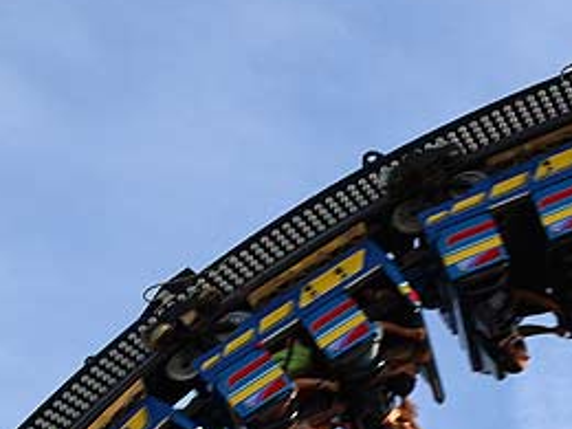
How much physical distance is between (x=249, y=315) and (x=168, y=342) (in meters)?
0.61

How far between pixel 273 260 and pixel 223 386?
0.99 meters

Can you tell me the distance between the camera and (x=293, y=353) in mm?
21248

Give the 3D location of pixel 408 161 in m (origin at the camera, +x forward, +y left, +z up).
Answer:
(21.09, -0.84, 0.37)

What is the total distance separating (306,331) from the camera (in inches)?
832

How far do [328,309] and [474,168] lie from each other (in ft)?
4.59

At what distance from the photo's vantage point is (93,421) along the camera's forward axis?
21.5m

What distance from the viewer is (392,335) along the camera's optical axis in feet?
69.4

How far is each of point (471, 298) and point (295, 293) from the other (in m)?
1.29

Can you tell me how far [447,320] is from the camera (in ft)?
69.2

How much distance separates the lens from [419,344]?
2120 centimetres

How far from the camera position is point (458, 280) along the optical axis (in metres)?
20.7

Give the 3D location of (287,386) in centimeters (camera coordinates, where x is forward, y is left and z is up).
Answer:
(2099, -1, -118)

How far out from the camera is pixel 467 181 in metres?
20.9

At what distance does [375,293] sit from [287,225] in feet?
2.94

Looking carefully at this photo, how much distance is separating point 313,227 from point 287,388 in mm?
1191

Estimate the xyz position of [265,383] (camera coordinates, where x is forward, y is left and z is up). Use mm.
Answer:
(20970, 145, -1165)

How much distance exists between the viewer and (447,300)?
68.7ft
